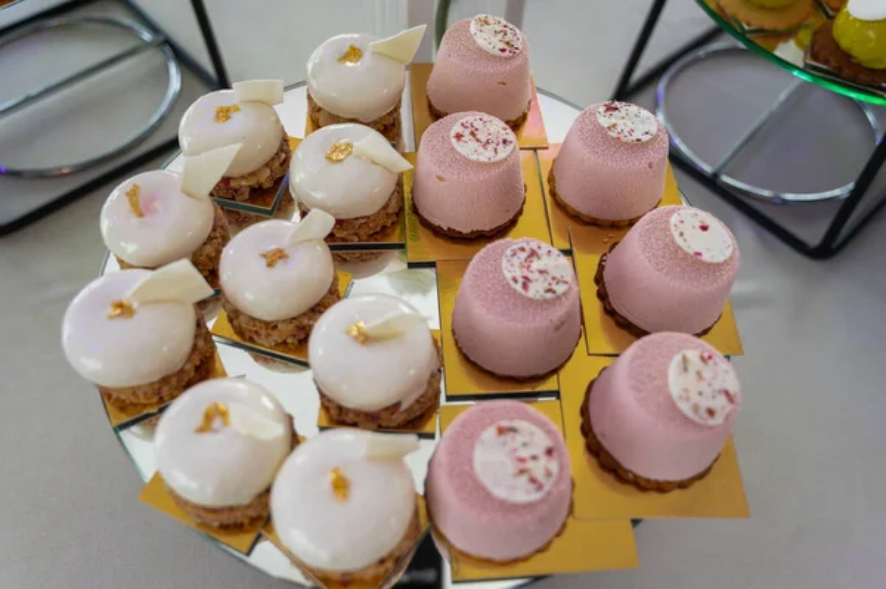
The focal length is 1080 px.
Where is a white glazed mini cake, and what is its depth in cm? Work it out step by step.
Pixel: (141, 335)
Edge pixels: (62, 343), (207, 329)
Size in the image = sqrt((207 - 62)^2 + (343 - 329)^2) = 146 px
Actual size ≈ 5.7 cm
Depth = focal length * actual size / size in the image = 1080 * 5.7 / 146 = 42.2 cm
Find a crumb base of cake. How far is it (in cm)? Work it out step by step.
Pixel: (492, 560)
Edge pixels: (440, 545), (561, 535)
Size in the image = sqrt((561 - 440)^2 + (545 - 535)^2) = 121 px
Actual size ≈ 4.6 cm
Depth = focal length * actual size / size in the image = 1080 * 4.6 / 121 = 41.1 cm
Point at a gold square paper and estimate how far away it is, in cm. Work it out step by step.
Pixel: (564, 546)
Edge pixels: (440, 428), (632, 567)
Size in the image = sqrt((632 - 440)^2 + (567 - 428)^2) = 237 px
Actual size ≈ 8.9 cm
Depth = focal length * actual size / size in the image = 1080 * 8.9 / 237 = 40.6 cm
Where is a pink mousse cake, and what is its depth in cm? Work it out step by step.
Pixel: (499, 481)
Edge pixels: (485, 558), (514, 402)
Size in the image = sqrt((514 - 485)^2 + (558 - 402)^2) = 159 px
Actual size ≈ 5.8 cm
Depth = focal length * actual size / size in the image = 1080 * 5.8 / 159 = 39.4 cm
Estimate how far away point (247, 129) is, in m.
0.480
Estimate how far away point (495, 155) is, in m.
0.470
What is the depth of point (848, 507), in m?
0.573
